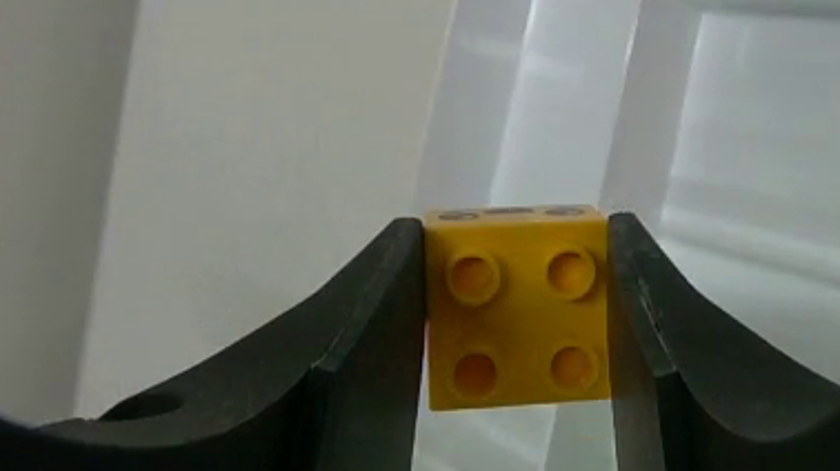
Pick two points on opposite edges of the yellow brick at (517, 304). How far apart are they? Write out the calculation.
True size ~ 3.1 cm
Edge pixels: (515, 210), (521, 403)
Size in pixels = sqrt((521 - 515)**2 + (403 - 210)**2) = 193 px
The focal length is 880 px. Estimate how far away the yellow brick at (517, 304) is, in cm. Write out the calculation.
Depth = focal length * true size / size in pixels = 880 * 3.1 / 193 = 14.1 cm
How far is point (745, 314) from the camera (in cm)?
28.0
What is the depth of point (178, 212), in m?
0.57
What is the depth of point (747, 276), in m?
0.28
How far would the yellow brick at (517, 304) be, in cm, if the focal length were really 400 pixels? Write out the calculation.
Depth = focal length * true size / size in pixels = 400 * 3.1 / 193 = 6.4 cm
